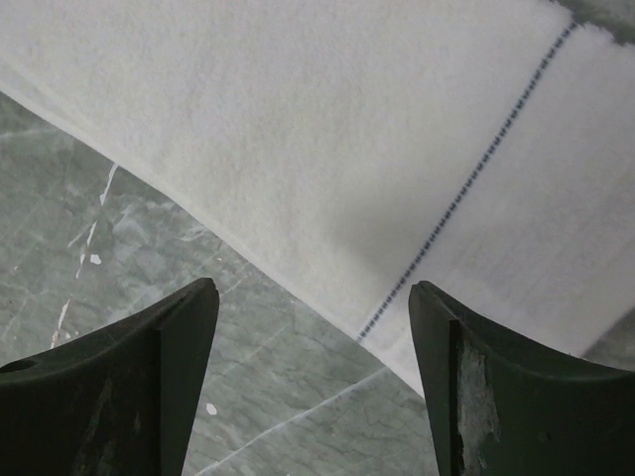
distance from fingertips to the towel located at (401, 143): 3.0 inches
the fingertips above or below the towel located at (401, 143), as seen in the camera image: below
